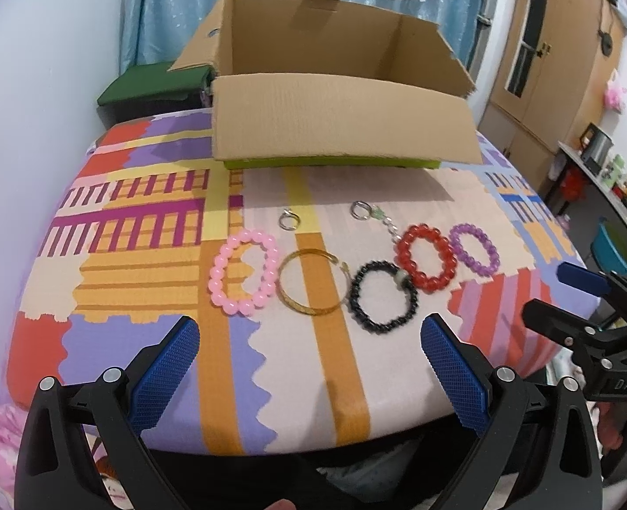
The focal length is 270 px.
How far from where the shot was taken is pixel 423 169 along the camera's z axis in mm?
356

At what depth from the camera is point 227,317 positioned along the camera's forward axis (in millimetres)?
198

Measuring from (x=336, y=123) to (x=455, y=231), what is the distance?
177 mm

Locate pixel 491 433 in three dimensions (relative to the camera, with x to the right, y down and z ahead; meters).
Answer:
(0.044, 0.044, 0.045)

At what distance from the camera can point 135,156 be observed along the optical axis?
314mm

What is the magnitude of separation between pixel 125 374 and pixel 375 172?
33.8cm

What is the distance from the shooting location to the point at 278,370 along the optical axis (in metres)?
0.179

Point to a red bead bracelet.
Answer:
(426,257)

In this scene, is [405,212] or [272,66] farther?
[272,66]

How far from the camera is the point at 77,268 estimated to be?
197 millimetres

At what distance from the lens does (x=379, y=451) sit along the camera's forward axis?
1.051ft

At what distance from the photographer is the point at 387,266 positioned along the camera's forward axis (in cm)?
24.0

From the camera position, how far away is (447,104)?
259mm

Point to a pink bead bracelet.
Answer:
[245, 273]

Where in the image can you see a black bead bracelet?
(384, 297)

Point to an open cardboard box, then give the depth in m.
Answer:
(334, 88), 0.231 m

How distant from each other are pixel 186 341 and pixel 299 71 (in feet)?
1.580

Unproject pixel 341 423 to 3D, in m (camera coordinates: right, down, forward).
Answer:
(0.019, 0.116, 0.160)

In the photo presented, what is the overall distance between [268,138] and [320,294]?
0.465ft

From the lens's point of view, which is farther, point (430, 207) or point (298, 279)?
point (430, 207)

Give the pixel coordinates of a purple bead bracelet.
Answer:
(473, 249)

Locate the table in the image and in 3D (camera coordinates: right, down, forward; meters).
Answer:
(137, 224), at (-0.185, -0.031, 0.241)

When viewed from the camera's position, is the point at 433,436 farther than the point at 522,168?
No
